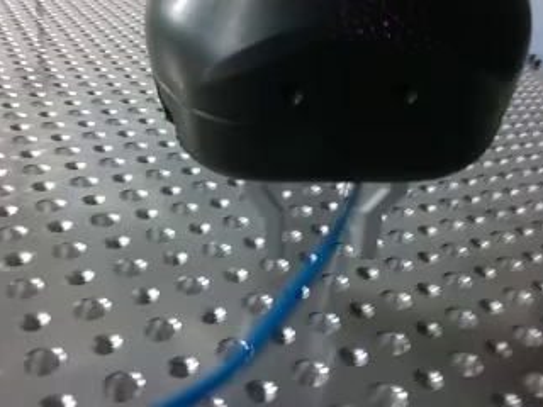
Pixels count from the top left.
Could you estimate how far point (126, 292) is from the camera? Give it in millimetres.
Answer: 144 mm, roughly.
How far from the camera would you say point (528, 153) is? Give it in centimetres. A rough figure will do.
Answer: Roughly 30 cm.
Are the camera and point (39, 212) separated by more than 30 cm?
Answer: No
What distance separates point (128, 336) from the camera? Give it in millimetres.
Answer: Maybe 130 mm.
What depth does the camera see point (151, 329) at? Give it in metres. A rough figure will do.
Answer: That's 0.13 m.
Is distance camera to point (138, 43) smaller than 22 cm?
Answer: No
